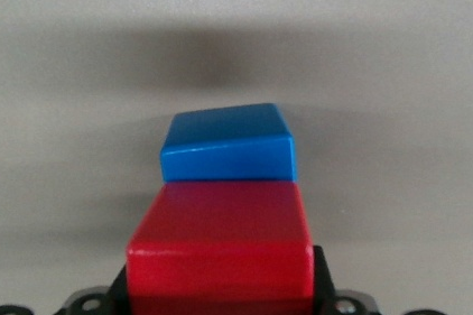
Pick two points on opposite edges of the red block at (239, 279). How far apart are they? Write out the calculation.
Physical span ≈ 5.0 cm
Opposite edges: (128, 279), (312, 279)
Span in pixels = 312 - 128 = 184 px
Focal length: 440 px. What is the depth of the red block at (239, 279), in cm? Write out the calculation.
Depth = focal length × physical span / span in pixels = 440 × 5.0 / 184 = 12.0 cm
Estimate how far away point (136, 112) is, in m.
0.200
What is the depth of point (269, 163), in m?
0.162
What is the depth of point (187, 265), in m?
0.117
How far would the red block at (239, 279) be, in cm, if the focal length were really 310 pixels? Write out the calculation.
Depth = focal length × physical span / span in pixels = 310 × 5.0 / 184 = 8.4 cm
